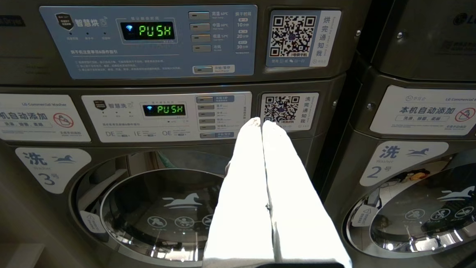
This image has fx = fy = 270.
Query: Cutting away the image from the bottom up, is the washer seen at (410, 190) gone before the dryer seen at (129, 79)?
Result: yes
Query: If the dryer seen at (129, 79) were pushed to the right in the image, would it end up nearer the photo's centre?
Result: yes
Query: Trimming the picture strip by strip from its top, does the instruction sticker seen at (419, 111) survive longer than the QR label seen at (293, 27)?
Result: yes
Query: Treating the image as a 2D array with row 0 at the bottom, is the QR label seen at (293, 27) in a lower-numbered row than the washer seen at (410, 190)?
Result: no
Query: Turning the photo upside down by flipping it top to bottom, on which side would the dryer seen at (129, 79) appear, left or right?
Result: left
Query: If the washer seen at (410, 190) were shoved sideways into the QR label seen at (293, 27), which side of the washer seen at (410, 190) would take the hit, right or left, as the camera sees it?
Result: left
